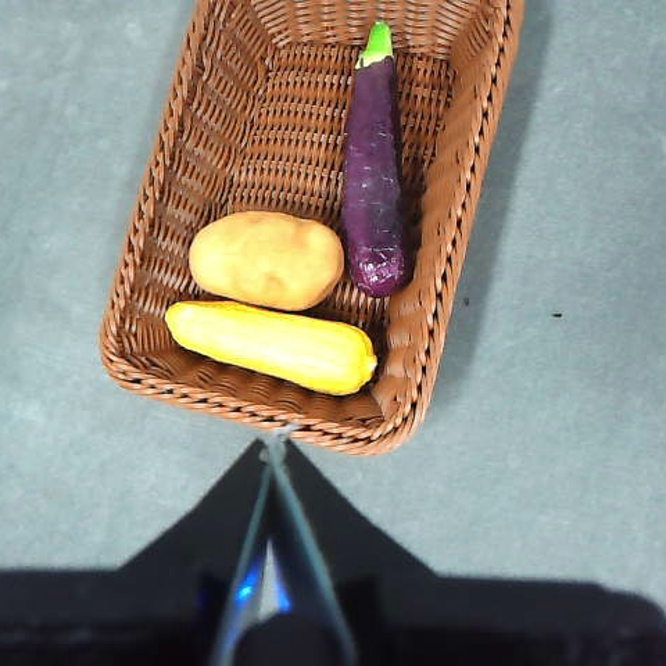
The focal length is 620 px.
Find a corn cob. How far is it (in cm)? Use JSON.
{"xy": [271, 346], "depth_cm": 35.7}
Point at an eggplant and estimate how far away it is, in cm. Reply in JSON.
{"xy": [375, 174], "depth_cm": 36.5}
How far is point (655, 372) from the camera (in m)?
0.362
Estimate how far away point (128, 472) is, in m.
0.413
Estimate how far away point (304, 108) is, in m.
0.424
